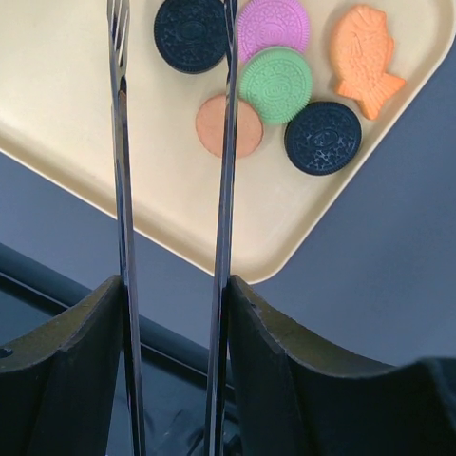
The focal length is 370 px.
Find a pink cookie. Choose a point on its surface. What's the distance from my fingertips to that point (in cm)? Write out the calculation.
Where the fingertips would meet: at (174, 281), depth ≈ 14.9 cm
Pink cookie: at (270, 23), depth ≈ 21.7 cm
Forward = object depth - fingertip depth = 21.7 - 14.9 = 6.8 cm
Right of the fingertips ≈ 5.4 cm
Down from the fingertips ≈ -14.2 cm
Distance = sqrt(forward^2 + right^2 + down^2) = sqrt(6.8^2 + 5.4^2 + (-14.2)^2) = 16.6 cm
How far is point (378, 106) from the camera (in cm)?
22.3
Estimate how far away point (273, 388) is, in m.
0.073
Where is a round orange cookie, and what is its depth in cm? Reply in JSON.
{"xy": [210, 116], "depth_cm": 23.4}
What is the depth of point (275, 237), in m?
0.268
